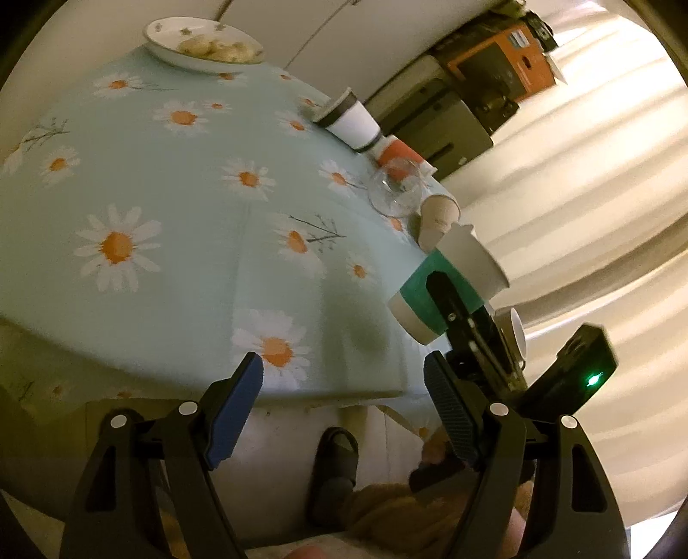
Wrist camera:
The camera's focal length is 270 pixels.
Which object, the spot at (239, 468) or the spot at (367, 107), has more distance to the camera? the spot at (367, 107)
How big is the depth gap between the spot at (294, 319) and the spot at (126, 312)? approx. 3.2 in
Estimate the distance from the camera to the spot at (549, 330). approx. 29.9 in
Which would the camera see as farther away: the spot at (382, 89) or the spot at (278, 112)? the spot at (382, 89)
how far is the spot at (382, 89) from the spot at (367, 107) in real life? approx. 5.9 in
